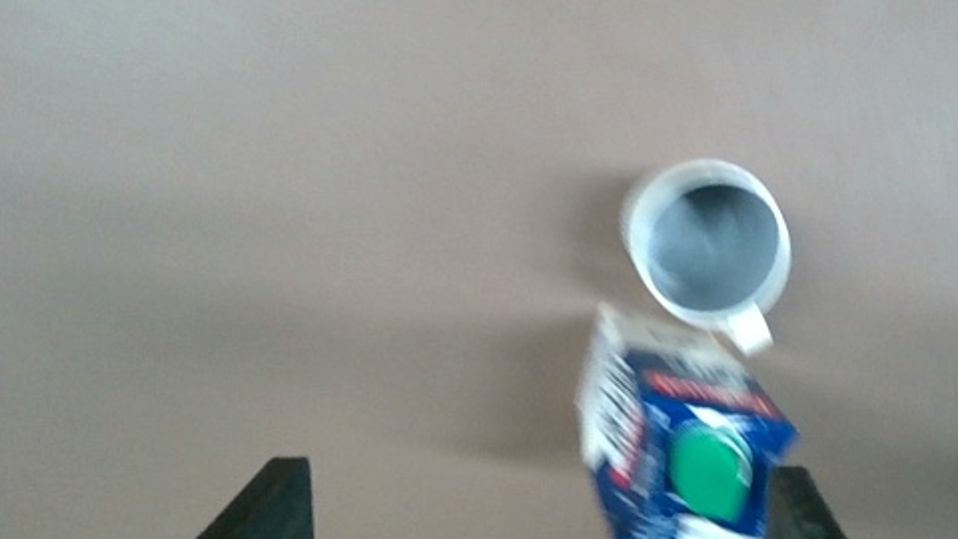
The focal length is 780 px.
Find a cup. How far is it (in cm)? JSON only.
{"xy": [705, 242], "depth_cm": 50.7}
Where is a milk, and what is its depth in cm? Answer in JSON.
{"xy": [685, 464], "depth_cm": 30.7}
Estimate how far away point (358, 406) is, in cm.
50.4
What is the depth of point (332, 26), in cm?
48.4
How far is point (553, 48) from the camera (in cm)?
49.2
